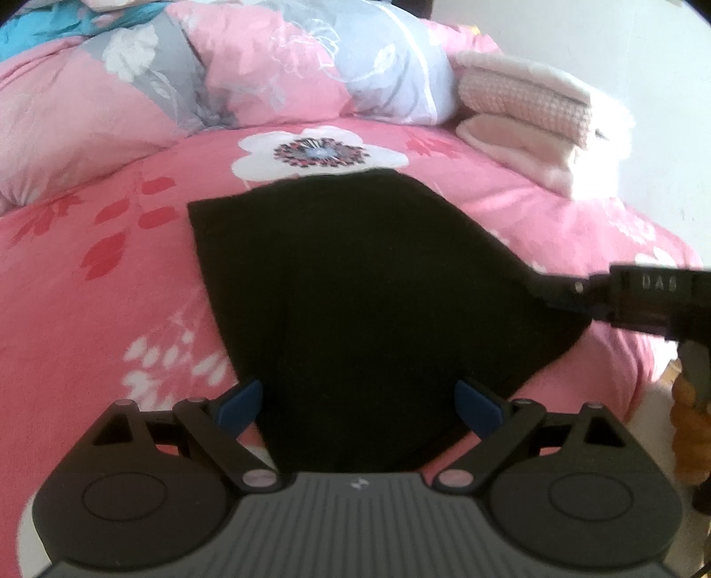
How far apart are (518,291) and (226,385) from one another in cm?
20.1

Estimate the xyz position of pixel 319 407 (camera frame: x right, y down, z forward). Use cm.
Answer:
(-1.8, 4.7, 15.1)

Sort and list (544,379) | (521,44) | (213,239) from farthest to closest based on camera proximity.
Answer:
(521,44) → (213,239) → (544,379)

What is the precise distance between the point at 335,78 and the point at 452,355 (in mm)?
494

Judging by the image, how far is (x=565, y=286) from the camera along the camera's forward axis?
0.175m

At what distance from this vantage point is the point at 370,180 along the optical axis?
0.332 meters

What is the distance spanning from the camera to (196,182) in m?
0.358

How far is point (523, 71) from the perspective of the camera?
382 mm

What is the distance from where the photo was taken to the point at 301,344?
17.7cm

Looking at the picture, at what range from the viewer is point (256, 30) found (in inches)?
14.32

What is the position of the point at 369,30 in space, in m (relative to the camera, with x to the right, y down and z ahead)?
(0.021, -0.464, 0.419)

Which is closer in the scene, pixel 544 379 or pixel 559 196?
pixel 544 379

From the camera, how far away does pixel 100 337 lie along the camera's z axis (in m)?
0.177

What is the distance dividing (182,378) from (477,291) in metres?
0.194

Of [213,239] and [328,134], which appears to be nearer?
[213,239]

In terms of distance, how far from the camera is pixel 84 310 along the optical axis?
0.192m

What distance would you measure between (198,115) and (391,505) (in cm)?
61.2

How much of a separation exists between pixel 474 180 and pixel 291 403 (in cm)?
40.9

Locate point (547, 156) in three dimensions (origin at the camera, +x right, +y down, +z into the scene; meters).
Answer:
(0.308, -0.244, 0.440)

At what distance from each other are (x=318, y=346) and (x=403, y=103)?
1.842 feet

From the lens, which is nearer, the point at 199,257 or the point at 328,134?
the point at 199,257

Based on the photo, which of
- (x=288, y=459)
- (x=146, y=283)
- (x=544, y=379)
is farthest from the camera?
(x=146, y=283)

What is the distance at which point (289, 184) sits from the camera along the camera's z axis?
1.057 ft
